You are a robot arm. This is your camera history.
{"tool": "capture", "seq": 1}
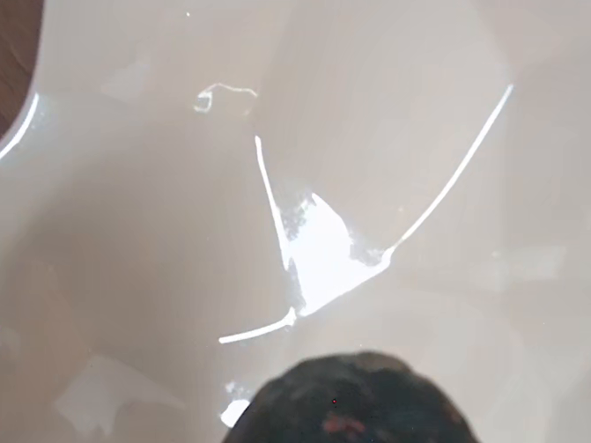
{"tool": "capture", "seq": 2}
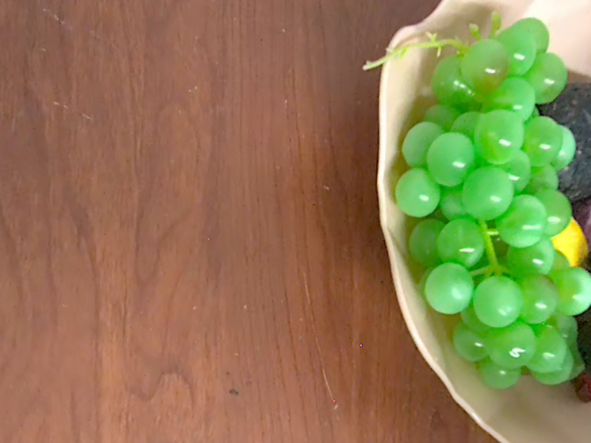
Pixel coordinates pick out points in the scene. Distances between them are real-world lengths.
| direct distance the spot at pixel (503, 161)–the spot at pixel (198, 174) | 5.1 inches |
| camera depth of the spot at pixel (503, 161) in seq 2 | 8.9 inches |
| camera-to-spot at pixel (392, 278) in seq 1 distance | 6.6 inches |
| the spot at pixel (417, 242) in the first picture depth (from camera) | 6.6 inches |
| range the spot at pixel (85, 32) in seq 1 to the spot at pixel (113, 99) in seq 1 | 0.6 inches |
